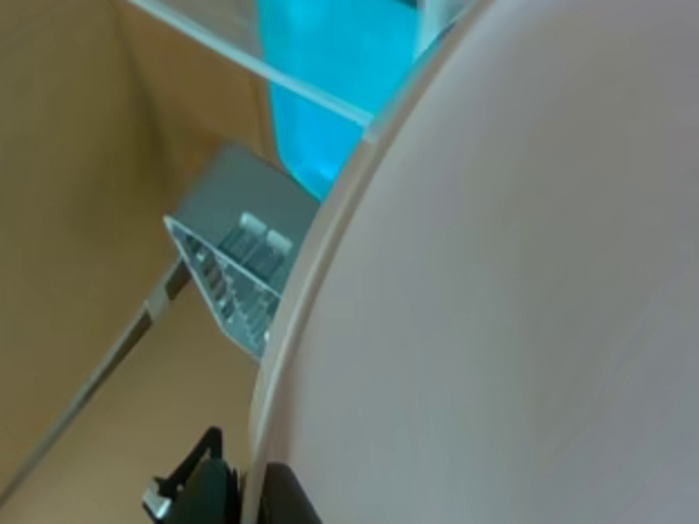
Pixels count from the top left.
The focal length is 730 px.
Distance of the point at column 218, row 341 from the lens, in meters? Maybe 1.278 meters.
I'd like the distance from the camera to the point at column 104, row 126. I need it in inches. Roughly 29.2 inches.
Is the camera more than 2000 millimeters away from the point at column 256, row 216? No
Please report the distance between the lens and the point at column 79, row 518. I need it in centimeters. I'd estimate 114.9 centimeters.
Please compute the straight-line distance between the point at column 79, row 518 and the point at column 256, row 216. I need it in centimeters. Somewhere around 72.9 centimeters.
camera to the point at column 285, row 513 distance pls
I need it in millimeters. It's 77 millimeters away.
